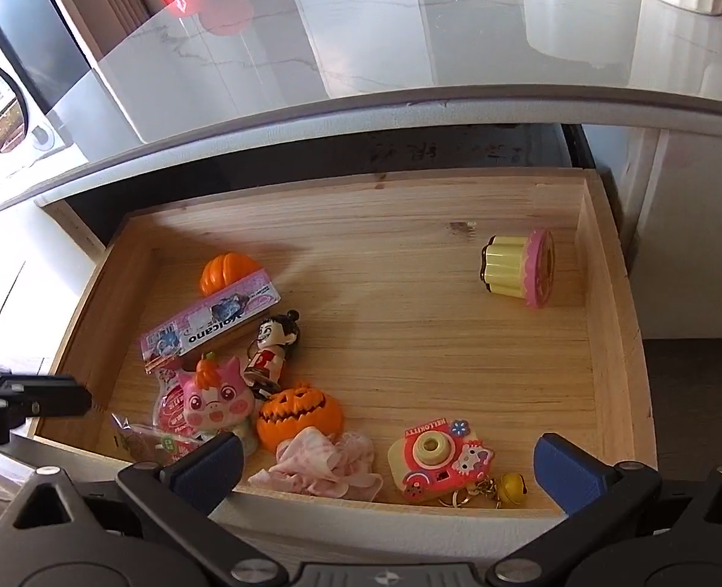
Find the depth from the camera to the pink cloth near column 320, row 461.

I'd say 0.23 meters.

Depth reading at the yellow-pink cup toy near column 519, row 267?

The camera is 0.28 meters from the yellow-pink cup toy near column 519, row 267.

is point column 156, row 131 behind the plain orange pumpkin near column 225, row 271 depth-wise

no

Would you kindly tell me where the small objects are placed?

In an open wooden drawer

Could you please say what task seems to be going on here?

Picking or sorting toys in a drawer

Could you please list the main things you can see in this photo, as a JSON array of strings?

["wooden drawer", "glossy countertop", "yellow and pink cup-shaped toy", "plain orange pumpkin", "orange pumpkin with a carved face", "long printed packet", "dark-haired figurine", "pink animal toy", "pink cloth", "toy camera", "yellow bell", "clear plastic packet", "black gripper"]

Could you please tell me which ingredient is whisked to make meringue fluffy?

Egg whites

